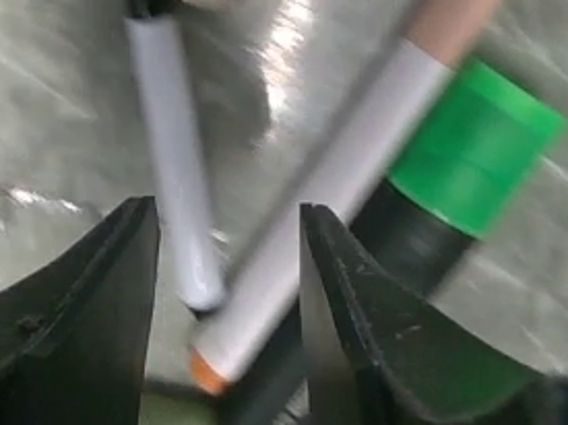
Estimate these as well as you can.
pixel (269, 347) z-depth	19.2 cm
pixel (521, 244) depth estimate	20.3 cm
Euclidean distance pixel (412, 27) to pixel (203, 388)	10.2 cm
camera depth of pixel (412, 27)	16.6 cm
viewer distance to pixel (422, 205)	17.5 cm
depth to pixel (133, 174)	17.4 cm
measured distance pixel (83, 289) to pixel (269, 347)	9.8 cm
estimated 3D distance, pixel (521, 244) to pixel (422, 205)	4.1 cm
